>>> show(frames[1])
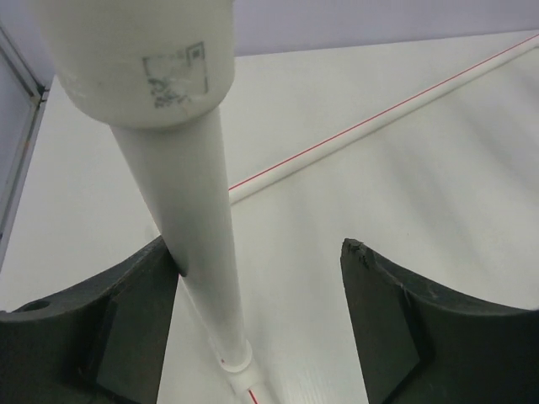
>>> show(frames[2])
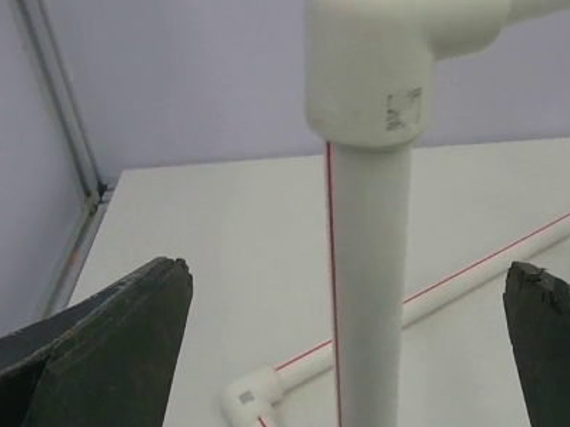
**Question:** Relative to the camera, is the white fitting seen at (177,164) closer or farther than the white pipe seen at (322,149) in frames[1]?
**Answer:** closer

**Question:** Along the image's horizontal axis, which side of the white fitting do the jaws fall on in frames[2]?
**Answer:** left

